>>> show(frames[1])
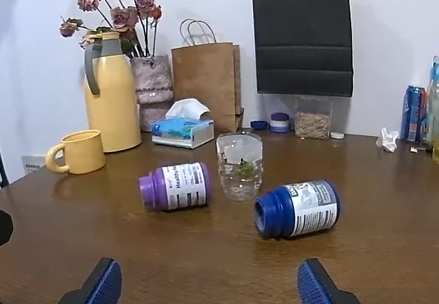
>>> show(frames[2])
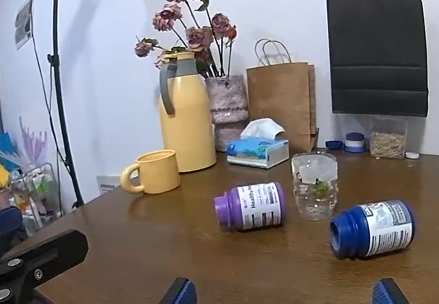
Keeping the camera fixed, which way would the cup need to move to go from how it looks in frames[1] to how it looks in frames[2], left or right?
Right
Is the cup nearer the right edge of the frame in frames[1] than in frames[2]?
No
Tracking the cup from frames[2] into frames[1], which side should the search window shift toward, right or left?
Left
